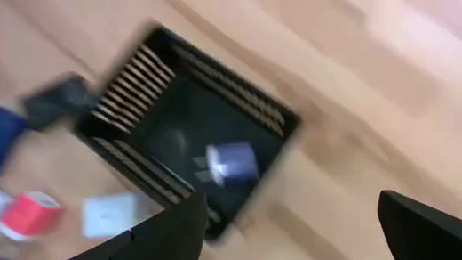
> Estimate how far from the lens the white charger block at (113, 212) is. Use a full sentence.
Seen from the camera, the white charger block at (113, 212) lies at a depth of 9.6 inches.
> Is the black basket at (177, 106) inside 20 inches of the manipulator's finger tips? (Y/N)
Y
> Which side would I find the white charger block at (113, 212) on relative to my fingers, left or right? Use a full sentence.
For alignment with the white charger block at (113, 212), the direction of travel is left.
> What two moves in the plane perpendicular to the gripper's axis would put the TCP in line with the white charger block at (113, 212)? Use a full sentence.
To line the gripper up with the white charger block at (113, 212) in its own frame, it should move 5.8 inches left and 2.8 inches down.
